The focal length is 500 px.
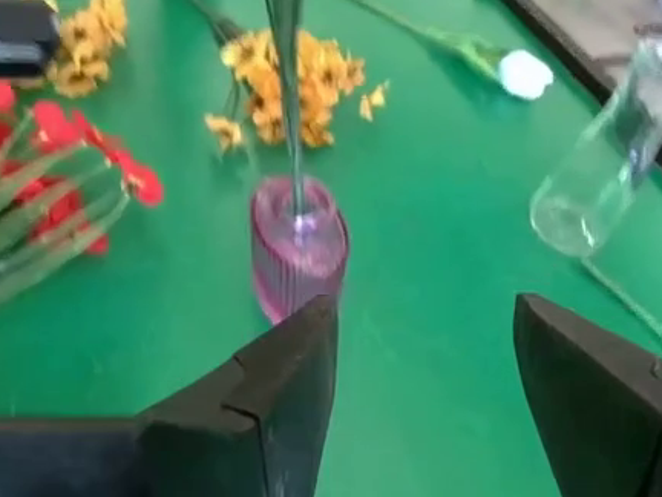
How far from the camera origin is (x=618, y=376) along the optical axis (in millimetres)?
66

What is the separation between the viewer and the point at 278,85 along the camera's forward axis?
0.35m

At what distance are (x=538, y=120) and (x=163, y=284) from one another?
0.35m

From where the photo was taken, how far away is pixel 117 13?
1.404 ft

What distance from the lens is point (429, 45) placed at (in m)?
0.51

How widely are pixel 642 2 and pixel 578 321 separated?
11.742 feet

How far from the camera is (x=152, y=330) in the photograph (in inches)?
11.15

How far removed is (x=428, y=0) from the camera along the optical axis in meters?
0.57

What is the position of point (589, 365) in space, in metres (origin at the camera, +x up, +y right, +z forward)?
(-0.018, 0.040, 0.073)

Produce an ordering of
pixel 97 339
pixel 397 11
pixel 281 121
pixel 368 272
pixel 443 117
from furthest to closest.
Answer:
pixel 397 11 → pixel 443 117 → pixel 281 121 → pixel 368 272 → pixel 97 339

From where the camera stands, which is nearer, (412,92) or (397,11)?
(412,92)

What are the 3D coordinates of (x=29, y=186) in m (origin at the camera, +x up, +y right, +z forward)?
(0.037, -0.176, 0.306)

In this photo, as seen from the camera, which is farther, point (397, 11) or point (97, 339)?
point (397, 11)

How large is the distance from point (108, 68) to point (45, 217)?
0.16 m

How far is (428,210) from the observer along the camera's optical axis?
360mm

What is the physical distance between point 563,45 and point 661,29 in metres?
2.79

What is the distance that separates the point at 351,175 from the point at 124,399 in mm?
211

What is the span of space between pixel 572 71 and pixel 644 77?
0.910 feet

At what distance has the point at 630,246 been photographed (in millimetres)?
359

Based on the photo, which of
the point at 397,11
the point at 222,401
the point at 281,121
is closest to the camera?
the point at 222,401

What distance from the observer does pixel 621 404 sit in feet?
0.22

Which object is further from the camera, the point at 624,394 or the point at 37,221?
the point at 37,221

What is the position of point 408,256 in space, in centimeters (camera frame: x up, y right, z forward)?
(-0.6, 5.3, 33.2)
